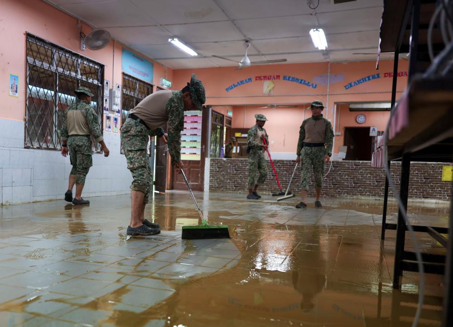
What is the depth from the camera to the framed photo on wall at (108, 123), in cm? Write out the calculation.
Opposite edges: (108, 114), (107, 131)
Physical size across the line of sight ≈ 35.9 cm
Size in the image = √((108 - 107)² + (131 - 114)²) = 17 px
Focal length ≈ 350 px
Distance = focal length · physical size / size in the image = 350 · 35.9 / 17 = 739.1 cm
